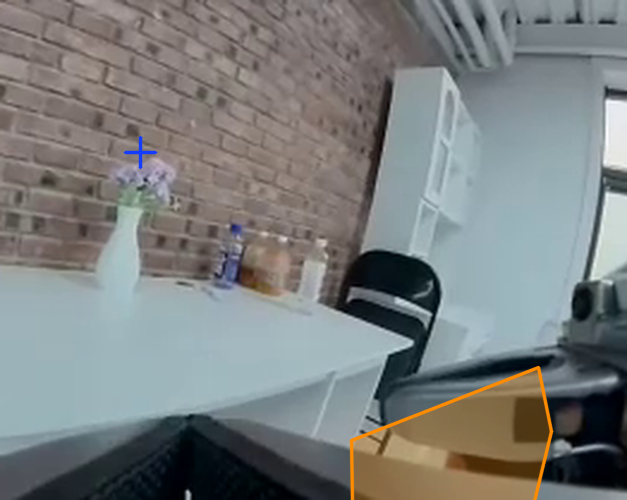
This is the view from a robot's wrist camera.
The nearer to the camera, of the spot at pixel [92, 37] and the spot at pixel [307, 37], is the spot at pixel [92, 37].
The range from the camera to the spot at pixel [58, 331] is 17.9 inches.
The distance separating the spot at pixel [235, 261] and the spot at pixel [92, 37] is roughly 30.2 inches.
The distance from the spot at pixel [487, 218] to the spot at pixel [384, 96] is 53.1 inches.
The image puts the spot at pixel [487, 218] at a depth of 109.1 inches.
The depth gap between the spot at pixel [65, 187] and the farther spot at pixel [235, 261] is 15.6 inches.
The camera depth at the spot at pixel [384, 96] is 76.7 inches.
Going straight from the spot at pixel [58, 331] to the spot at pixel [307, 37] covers 54.5 inches.
